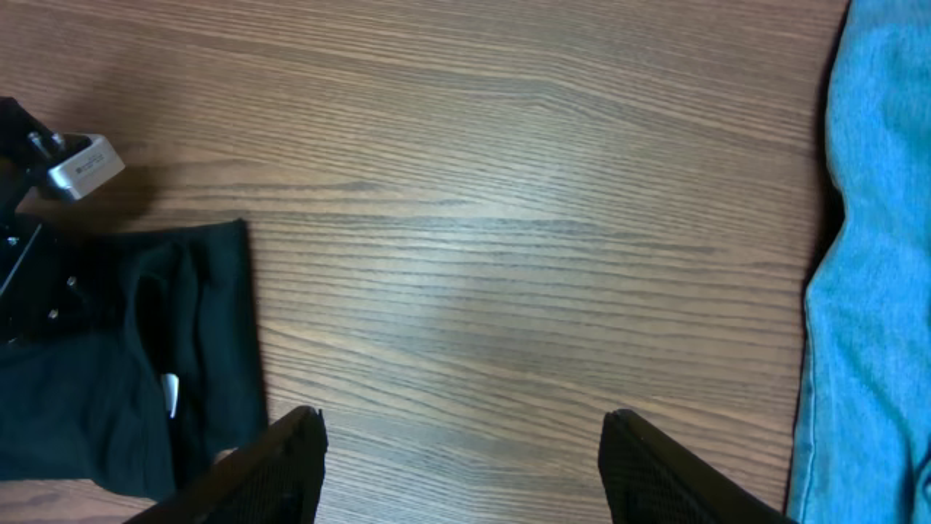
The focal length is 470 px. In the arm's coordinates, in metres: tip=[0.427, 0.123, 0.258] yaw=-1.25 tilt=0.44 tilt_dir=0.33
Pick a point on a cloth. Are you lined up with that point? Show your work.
Cloth: pixel (861, 467)
Going straight down, the gripper lands at: (463, 311)
Gap right in the image ≈ 0.284 m
Gap up in the image ≈ -0.108 m
Image right, in the arm's axes = (cos(yaw), sin(yaw)) = (cos(-1.25), sin(-1.25)) = (0.315, -0.949)
Image up, in the arm's axes = (-sin(yaw), cos(yaw)) = (0.949, 0.315)
Move = gap right · image right + gap up · image up = 0.284 · (0.315, -0.949) + (-0.108) · (0.949, 0.315) = (-0.013, -0.304) m
Goal = tip + move = (0.427, 0.123) + (-0.013, -0.304) = (0.414, -0.181) m
Distance to move = √((-0.013)² + (-0.304)²) = 0.304 m
Lined up (within 0.02 m)? 0.304 ≥ 0.02, so no
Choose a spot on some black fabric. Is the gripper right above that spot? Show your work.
Black fabric: pixel (89, 428)
Going straight down, the gripper lands at: (463, 311)
Gap right in the image ≈ -0.289 m
Gap up in the image ≈ -0.095 m
Image right, in the arm's axes = (cos(yaw), sin(yaw)) = (cos(-1.25), sin(-1.25)) = (0.315, -0.949)
Image up, in the arm's axes = (-sin(yaw), cos(yaw)) = (0.949, 0.315)
Move = gap right · image right + gap up · image up = -0.289 · (0.315, -0.949) + (-0.095) · (0.949, 0.315) = (-0.181, 0.244) m
Goal = tip + move = (0.427, 0.123) + (-0.181, 0.244) = (0.246, 0.367) m
Distance to move = √((-0.181)² + 0.244²) = 0.304 m
Lined up (within 0.02 m)? 0.304 ≥ 0.02, so no
